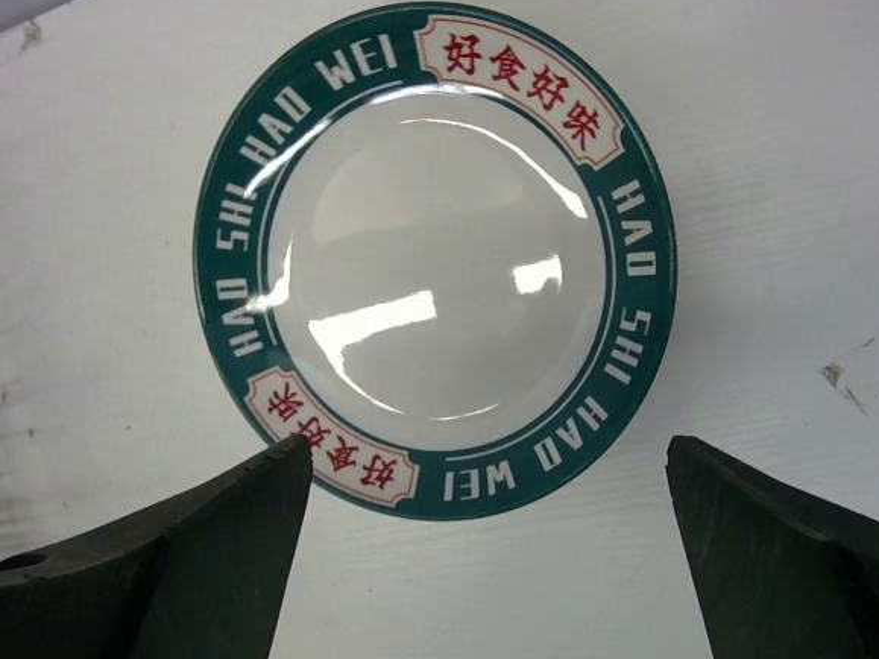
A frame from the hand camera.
1. gripper pushed 60 millimeters where it points... still short of the top plate seen at 441,257? (Y/N)
Y
2. The top plate seen at 441,257, left of the hand or right of it? Tell me briefly.
Left!
